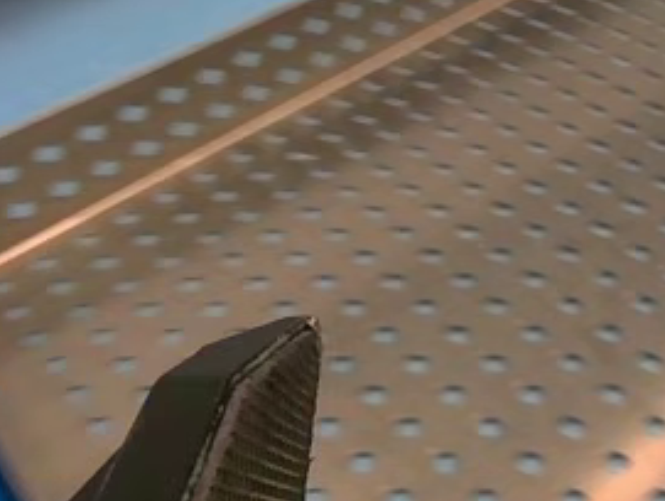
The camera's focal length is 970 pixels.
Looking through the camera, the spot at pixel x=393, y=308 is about 277 mm away.
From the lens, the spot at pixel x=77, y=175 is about 332 mm away.
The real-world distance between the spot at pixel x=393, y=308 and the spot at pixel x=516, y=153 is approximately 78 mm.
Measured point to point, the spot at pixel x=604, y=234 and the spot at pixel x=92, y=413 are 153 mm apart.
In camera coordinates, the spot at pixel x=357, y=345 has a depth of 270 mm.
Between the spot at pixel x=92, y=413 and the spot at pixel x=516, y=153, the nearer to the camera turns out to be the spot at pixel x=92, y=413.
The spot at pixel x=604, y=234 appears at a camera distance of 285 mm.
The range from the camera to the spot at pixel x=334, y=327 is 276 mm.
